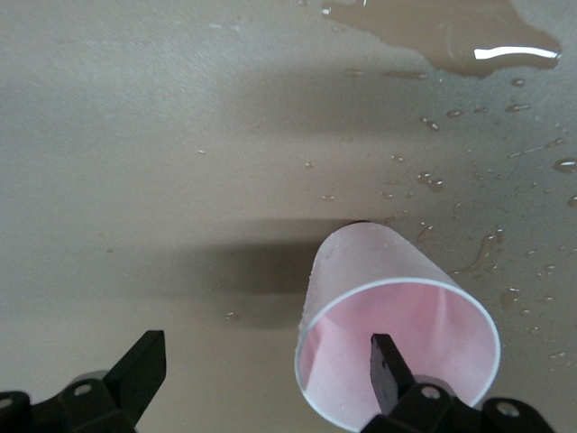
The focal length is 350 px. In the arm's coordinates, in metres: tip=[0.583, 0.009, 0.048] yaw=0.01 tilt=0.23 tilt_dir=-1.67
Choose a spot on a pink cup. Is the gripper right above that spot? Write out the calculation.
Pink cup: at (373, 284)
Going straight down, the gripper lands at: (277, 291)
Error right in the image ≈ 0.041 m
Error up in the image ≈ 0.051 m
Image right, in the arm's axes = (cos(yaw), sin(yaw)) = (cos(0.01), sin(0.01)) = (1.000, 0.010)
Image up, in the arm's axes = (-sin(yaw), cos(yaw)) = (-0.010, 1.000)
Move = error right × image right + error up × image up = 0.041 × (1.000, 0.010) + 0.051 × (-0.010, 1.000) = (0.040, 0.051) m
Target = tip + move = (0.583, 0.009) + (0.040, 0.051) = (0.623, 0.060) m
Distance to move = √(0.040² + 0.051²) = 0.065 m
Lined up (within 0.02 m)? 0.065 ≥ 0.02, so no
